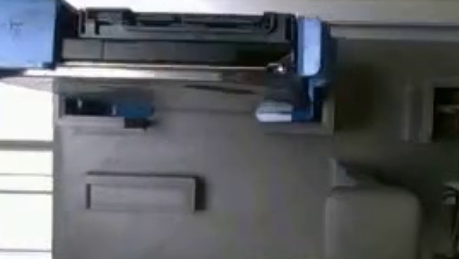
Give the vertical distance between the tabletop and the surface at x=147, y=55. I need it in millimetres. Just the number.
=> 153
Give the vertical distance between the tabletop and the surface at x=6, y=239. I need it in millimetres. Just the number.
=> 0
